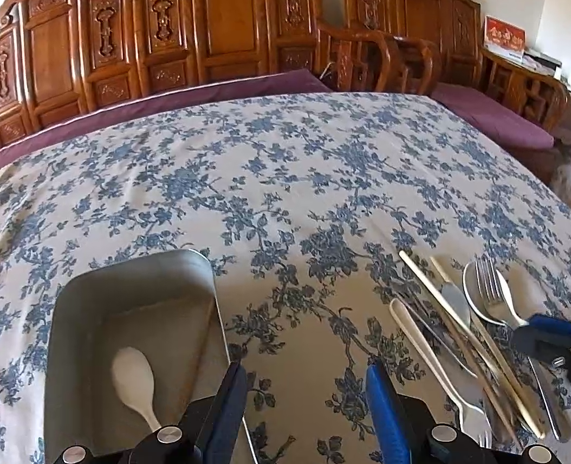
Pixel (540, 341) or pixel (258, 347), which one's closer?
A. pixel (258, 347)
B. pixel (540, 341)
B. pixel (540, 341)

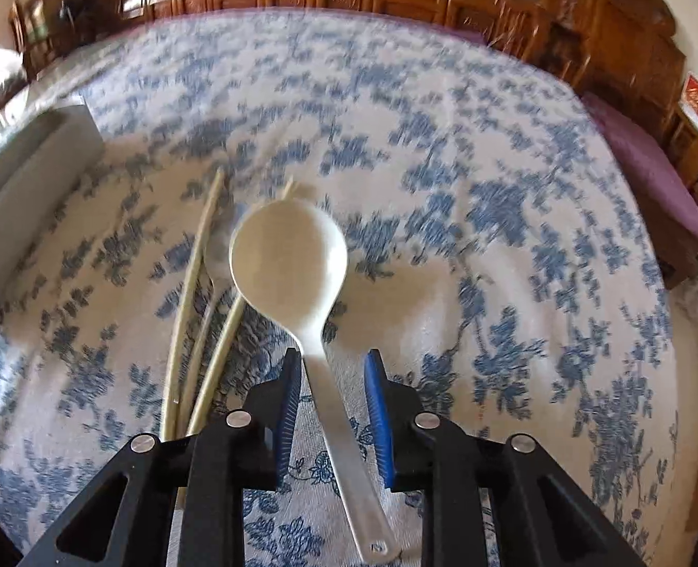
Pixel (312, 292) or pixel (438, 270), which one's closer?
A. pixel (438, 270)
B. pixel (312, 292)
B. pixel (312, 292)

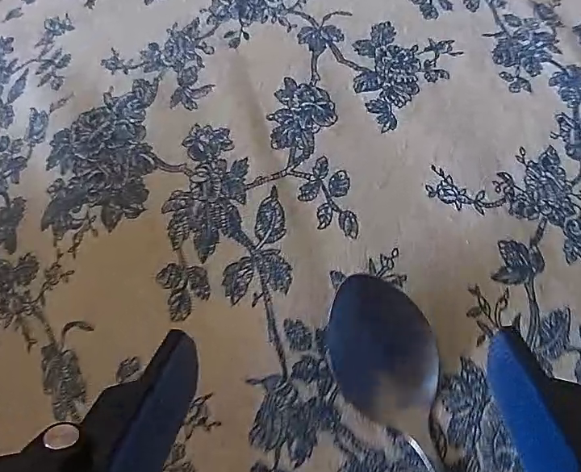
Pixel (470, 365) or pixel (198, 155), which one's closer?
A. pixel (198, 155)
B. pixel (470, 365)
B. pixel (470, 365)

